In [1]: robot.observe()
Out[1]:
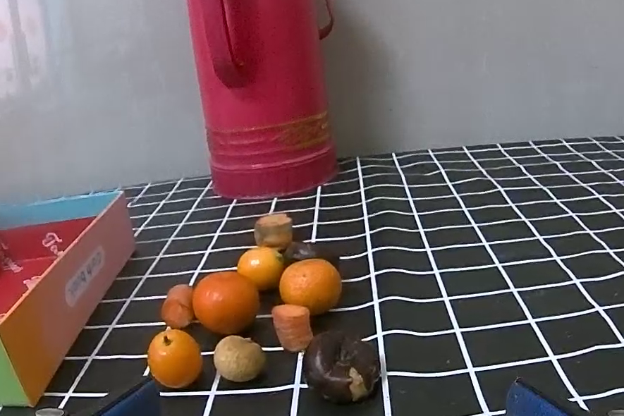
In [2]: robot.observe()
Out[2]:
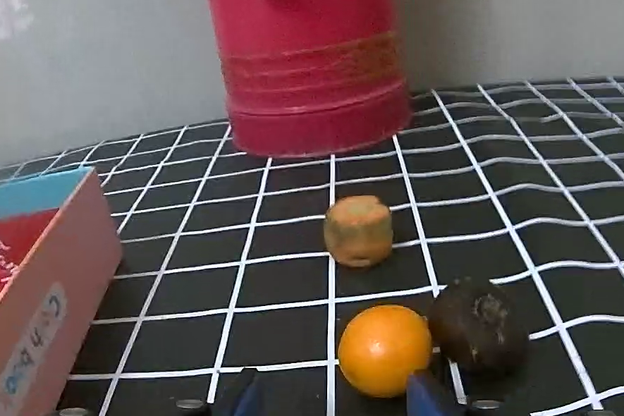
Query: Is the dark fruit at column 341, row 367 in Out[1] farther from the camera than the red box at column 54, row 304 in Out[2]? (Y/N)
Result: Y
